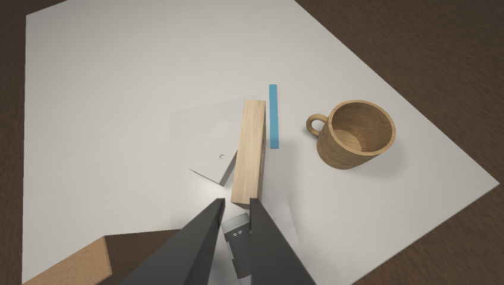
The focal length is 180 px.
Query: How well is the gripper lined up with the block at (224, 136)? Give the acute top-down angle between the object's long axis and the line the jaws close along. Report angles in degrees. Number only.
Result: 64
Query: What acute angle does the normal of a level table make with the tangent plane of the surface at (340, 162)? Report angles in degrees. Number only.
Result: 2
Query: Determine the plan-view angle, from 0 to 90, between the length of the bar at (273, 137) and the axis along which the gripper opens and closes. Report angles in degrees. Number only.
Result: 89
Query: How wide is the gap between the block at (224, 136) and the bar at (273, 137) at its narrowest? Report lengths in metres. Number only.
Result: 0.040
